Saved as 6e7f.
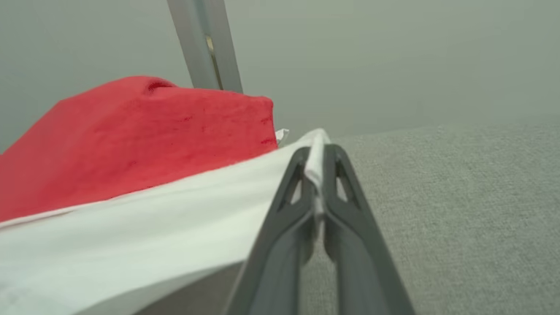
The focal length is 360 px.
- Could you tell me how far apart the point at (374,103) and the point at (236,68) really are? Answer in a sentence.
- The point at (236,68) lies at a distance from the point at (374,103) of about 23.2 centimeters.
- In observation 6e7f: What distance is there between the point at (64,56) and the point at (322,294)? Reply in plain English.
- Straight-line distance, the point at (64,56) to the point at (322,294): 54.9 centimeters.
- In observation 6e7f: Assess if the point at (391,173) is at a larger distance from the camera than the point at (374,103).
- no
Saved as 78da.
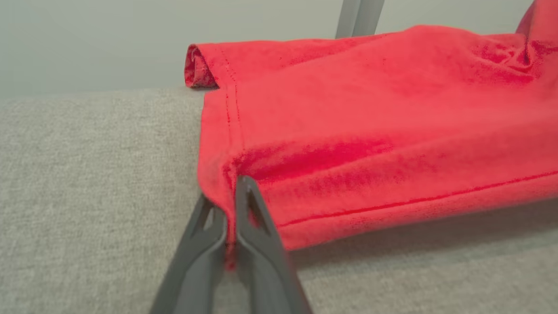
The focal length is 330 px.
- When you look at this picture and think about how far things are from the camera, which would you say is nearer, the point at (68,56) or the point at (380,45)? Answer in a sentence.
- Comparing how far the point at (68,56) and the point at (380,45) are from the camera, the nearer is the point at (380,45).
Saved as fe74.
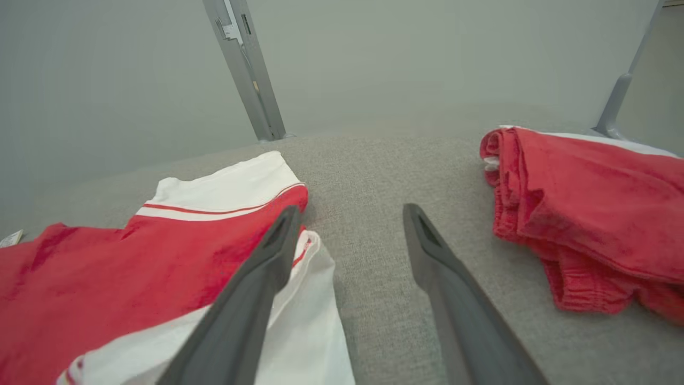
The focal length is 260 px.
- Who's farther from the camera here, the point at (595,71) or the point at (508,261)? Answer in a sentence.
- Between the point at (595,71) and the point at (508,261), the object deeper in the scene is the point at (595,71).
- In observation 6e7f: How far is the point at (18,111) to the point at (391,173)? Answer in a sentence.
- The 3D distance between the point at (18,111) and the point at (391,173) comes to 61.6 centimeters.
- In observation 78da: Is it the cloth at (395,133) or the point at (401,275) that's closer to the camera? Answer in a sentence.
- Weighing the cloth at (395,133) against the point at (401,275) for camera distance, the nearer is the point at (401,275).
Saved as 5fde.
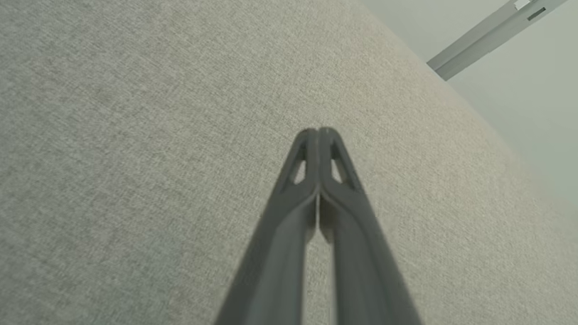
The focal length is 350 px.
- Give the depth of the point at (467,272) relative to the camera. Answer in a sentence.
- The photo places the point at (467,272) at a depth of 25.9 centimeters.
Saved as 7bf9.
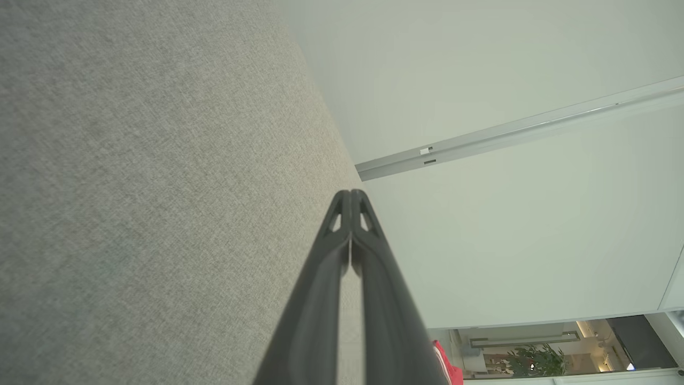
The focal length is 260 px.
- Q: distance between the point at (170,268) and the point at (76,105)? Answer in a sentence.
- Measured point to point, the point at (170,268) and the point at (76,105) are 9.3 centimeters apart.
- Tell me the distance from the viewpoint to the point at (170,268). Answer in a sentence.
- Looking through the camera, the point at (170,268) is about 14.2 centimeters away.
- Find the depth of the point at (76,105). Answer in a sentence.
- The point at (76,105) sits 11.7 centimeters from the camera.
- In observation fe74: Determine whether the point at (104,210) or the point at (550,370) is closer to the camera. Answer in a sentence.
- Of the point at (550,370) and the point at (104,210), the one nearer the lens is the point at (550,370).
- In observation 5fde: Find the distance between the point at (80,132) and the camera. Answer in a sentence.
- The point at (80,132) lies at roughly 14.9 centimeters from the camera.
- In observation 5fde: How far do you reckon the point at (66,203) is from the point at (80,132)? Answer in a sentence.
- The Euclidean distance from the point at (66,203) to the point at (80,132) measures 3.0 centimeters.
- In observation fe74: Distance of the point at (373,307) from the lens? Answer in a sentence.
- Measured from the camera, the point at (373,307) is 16.1 centimeters away.
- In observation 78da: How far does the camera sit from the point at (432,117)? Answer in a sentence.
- The z-distance from the camera to the point at (432,117) is 17.0 centimeters.
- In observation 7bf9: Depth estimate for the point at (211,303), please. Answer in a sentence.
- The camera's distance to the point at (211,303) comes out to 15.9 centimeters.
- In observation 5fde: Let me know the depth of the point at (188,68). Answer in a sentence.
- The camera's distance to the point at (188,68) comes out to 19.2 centimeters.
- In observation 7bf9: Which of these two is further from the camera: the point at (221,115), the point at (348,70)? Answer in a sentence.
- Comparing the point at (221,115) with the point at (348,70), the object at greater depth is the point at (348,70).
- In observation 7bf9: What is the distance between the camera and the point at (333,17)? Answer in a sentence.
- The point at (333,17) has a depth from the camera of 61.2 centimeters.
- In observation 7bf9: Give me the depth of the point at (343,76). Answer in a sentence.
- The camera depth at the point at (343,76) is 68.7 centimeters.
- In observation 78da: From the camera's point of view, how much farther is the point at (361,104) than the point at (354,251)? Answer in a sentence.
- The depth of the point at (361,104) exceeds that of the point at (354,251) by 5.5 centimeters.
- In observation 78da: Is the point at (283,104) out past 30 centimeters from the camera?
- no
